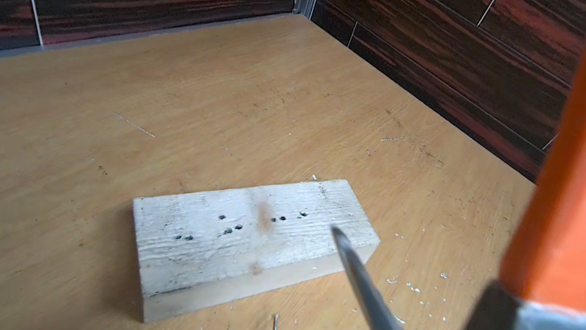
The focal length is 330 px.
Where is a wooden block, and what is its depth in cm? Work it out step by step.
Pixel: (235, 244)
Opposite edges: (139, 260), (378, 237)
Apparent size = √((378 − 139)² + (260 − 237)²) = 240 px
Real size ≈ 19.7 cm
Depth = focal length × real size / apparent size = 330 × 19.7 / 240 = 27.1 cm
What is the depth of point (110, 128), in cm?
33.3
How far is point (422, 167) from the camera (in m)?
0.500
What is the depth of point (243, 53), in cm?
52.0
